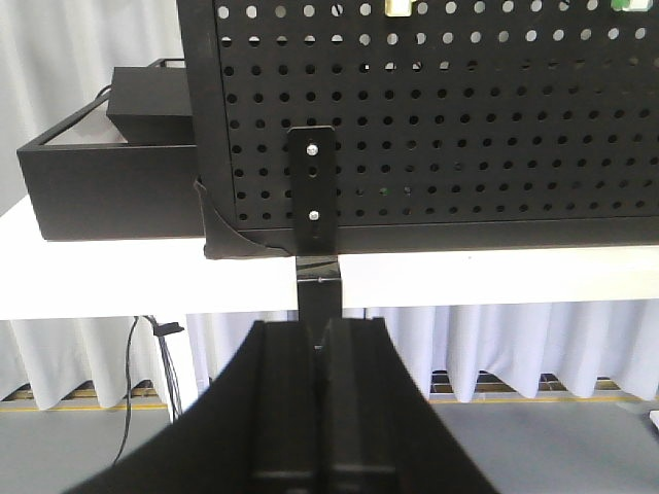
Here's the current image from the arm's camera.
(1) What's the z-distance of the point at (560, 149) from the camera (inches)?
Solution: 13.0 inches, roughly.
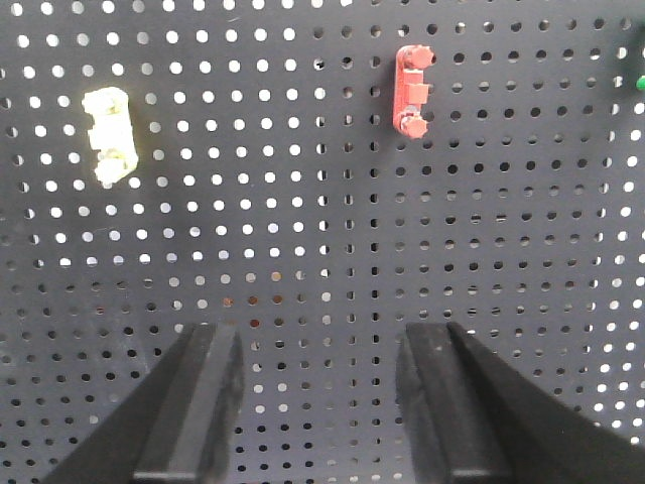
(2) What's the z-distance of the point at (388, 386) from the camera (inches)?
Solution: 13.7 inches, roughly.
